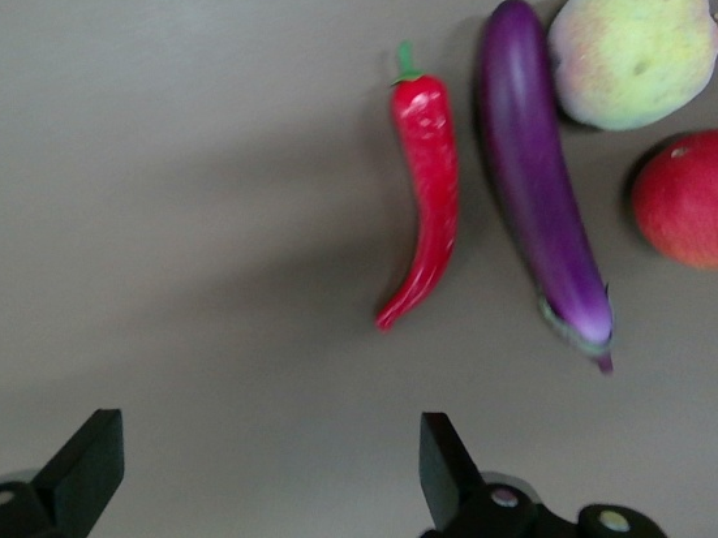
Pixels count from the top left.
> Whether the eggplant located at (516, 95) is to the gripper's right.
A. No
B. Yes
B
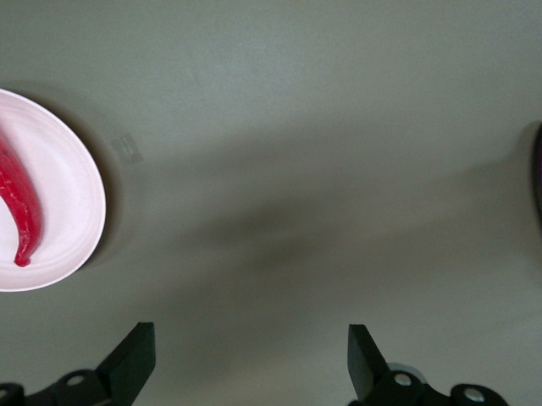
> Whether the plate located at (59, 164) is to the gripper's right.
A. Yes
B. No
B
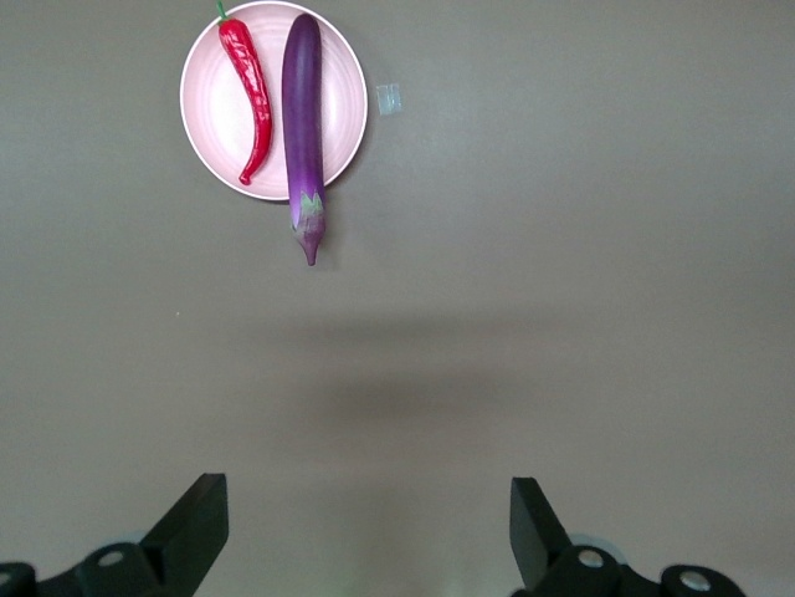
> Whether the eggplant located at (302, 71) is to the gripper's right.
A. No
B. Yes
A
